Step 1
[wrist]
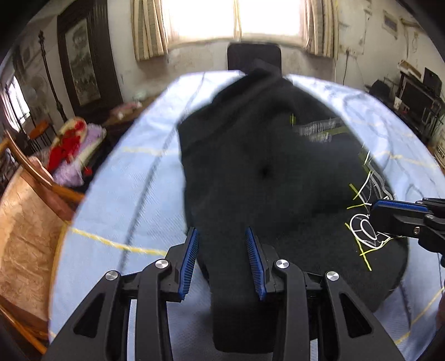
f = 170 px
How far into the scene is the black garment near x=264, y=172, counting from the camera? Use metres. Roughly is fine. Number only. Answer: 0.13
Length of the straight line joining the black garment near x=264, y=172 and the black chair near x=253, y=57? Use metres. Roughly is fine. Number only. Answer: 1.33
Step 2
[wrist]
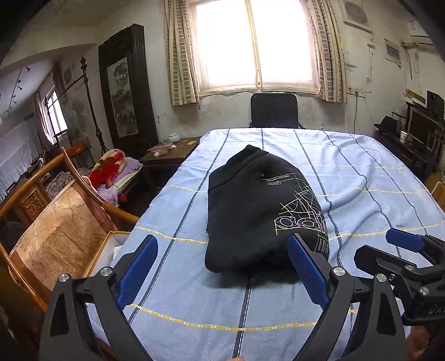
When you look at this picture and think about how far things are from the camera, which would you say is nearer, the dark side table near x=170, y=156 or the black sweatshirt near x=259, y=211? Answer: black sweatshirt
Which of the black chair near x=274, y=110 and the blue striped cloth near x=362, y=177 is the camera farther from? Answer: black chair
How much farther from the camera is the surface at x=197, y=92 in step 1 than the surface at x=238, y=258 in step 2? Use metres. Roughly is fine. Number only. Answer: 0.22
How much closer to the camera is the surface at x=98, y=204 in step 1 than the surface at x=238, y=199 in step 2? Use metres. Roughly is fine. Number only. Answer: 0.12
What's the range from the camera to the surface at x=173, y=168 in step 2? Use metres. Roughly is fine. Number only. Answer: 1.38
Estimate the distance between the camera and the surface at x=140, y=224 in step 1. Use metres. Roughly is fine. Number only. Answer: 0.17
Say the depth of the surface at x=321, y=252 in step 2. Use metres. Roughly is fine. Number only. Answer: 0.21
